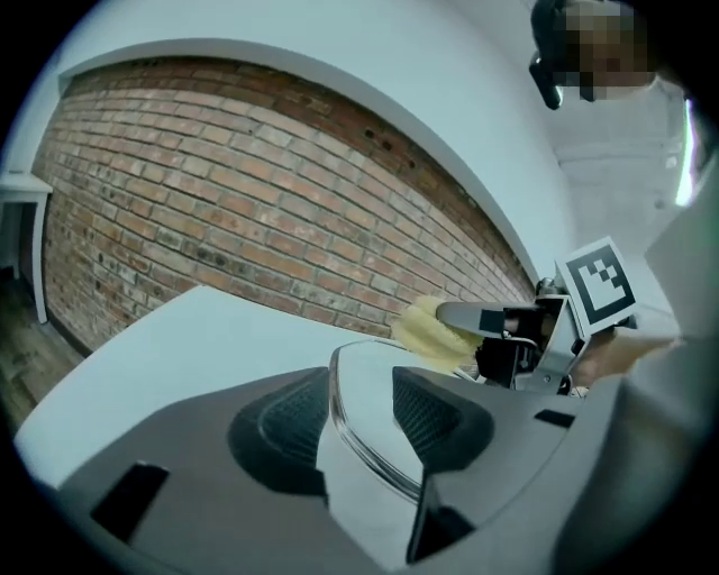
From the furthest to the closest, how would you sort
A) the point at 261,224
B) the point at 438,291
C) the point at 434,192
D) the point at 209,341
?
the point at 438,291 > the point at 434,192 > the point at 261,224 > the point at 209,341

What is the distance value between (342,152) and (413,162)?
276 mm

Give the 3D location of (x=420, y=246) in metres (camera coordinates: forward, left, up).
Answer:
(0.634, -0.230, 0.153)

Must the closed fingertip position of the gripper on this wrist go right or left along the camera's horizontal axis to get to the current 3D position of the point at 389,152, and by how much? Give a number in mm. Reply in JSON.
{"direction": "right", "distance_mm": 89}

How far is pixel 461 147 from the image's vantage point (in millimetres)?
445

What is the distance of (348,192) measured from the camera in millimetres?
496

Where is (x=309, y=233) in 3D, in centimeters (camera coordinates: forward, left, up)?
(48.5, 15.7, 15.8)

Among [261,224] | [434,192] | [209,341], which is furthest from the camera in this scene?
[434,192]

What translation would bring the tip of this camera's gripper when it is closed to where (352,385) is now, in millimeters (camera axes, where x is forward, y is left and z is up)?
(148, 24, -113)

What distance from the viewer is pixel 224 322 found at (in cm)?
24.6

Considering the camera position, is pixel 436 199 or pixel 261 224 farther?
pixel 436 199

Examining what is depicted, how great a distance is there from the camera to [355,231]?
53.4 centimetres

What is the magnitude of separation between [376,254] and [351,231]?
0.12 m

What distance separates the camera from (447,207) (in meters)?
0.64

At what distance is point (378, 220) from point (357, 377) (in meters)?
0.47

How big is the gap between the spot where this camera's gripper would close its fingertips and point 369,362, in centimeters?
27.1

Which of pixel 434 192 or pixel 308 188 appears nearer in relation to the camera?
pixel 308 188

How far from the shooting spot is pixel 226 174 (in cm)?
35.8

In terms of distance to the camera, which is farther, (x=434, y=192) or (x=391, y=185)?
(x=434, y=192)

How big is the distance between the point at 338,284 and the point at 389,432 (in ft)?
1.43

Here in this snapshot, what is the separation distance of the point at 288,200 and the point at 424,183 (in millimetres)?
497

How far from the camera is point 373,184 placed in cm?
51.6

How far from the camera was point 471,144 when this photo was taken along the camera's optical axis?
457 mm

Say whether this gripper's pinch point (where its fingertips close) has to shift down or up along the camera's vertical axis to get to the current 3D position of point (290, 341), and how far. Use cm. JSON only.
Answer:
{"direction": "down", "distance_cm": 5.4}

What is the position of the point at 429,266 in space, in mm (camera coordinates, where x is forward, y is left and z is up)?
(671, -280, 78)

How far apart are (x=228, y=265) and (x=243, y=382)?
0.40 metres

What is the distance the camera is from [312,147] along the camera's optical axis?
0.42 metres
